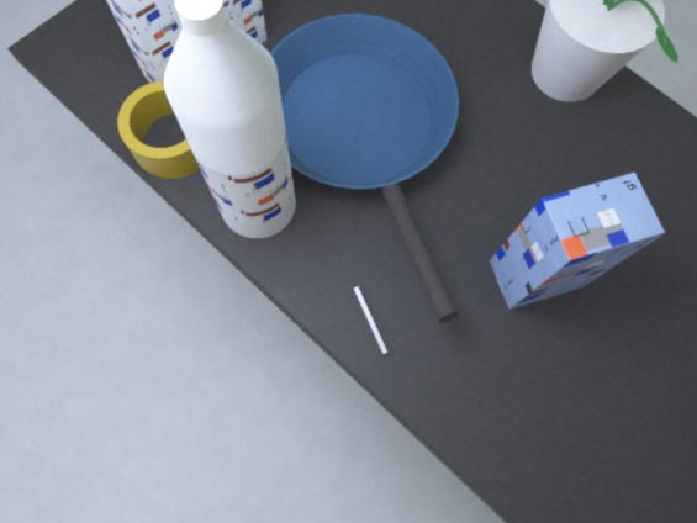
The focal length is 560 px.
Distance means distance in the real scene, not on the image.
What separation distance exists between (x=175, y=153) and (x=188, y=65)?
240 mm

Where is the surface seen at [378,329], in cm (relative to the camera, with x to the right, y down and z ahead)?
(3.2, 7.5, 60.9)

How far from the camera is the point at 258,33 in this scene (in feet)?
2.345

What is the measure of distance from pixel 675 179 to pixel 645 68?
1.035m

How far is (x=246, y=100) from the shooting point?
42.0 centimetres

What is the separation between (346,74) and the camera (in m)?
0.718

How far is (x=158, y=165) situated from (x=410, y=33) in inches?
13.56

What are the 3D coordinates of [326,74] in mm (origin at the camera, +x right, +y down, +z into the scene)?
(-28, -239, 718)

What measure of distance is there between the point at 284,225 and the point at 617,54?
0.412 meters

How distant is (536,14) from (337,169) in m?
0.363

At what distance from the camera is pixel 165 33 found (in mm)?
610

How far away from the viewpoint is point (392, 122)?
2.289 ft

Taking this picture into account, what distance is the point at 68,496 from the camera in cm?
114.3

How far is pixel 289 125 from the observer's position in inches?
27.24

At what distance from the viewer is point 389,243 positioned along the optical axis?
64.9 centimetres

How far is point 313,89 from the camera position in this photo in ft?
2.329

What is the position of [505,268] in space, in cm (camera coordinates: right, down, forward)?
(17.1, 0.7, 60.7)
